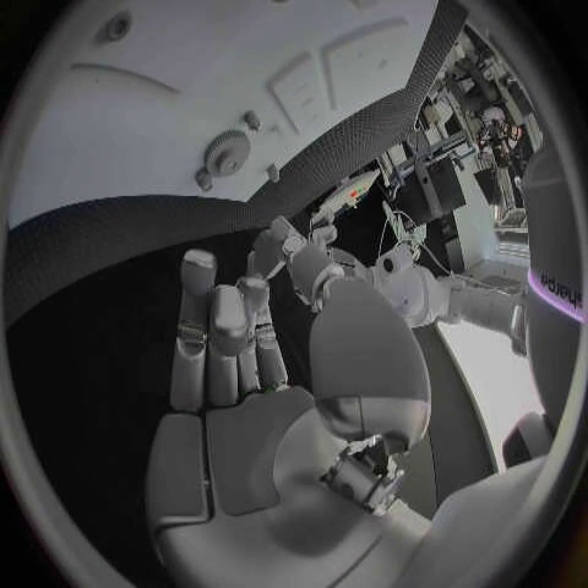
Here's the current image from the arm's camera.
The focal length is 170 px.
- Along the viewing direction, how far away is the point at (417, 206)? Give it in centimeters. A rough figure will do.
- 88 cm
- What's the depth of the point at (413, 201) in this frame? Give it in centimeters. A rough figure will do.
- 90 cm
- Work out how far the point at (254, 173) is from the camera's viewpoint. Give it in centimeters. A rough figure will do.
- 26 cm
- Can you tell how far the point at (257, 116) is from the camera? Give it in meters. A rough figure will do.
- 0.15 m
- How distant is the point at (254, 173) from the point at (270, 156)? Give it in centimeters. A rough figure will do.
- 4 cm
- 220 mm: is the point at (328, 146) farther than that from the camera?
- yes
